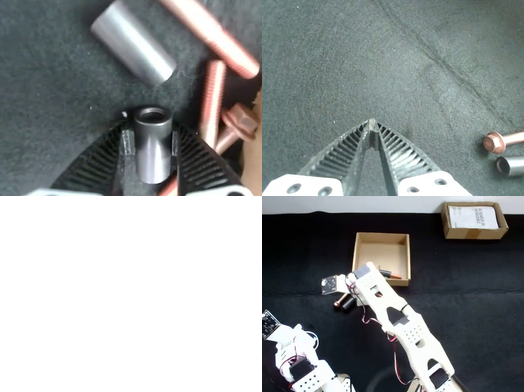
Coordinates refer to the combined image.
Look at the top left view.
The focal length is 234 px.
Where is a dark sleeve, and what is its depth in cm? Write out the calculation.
Location: (151, 157)
Edge pixels: (153, 106), (153, 183)
Size in pixels = 183 - 106 = 77 px
True size ≈ 4.0 cm
Depth = focal length × true size / size in pixels = 234 × 4.0 / 77 = 12.2 cm
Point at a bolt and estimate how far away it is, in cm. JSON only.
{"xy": [190, 15], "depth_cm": 10.9}
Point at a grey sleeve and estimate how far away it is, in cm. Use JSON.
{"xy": [133, 49], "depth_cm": 10.3}
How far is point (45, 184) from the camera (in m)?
0.142
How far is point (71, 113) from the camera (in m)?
0.126
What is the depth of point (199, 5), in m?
0.109
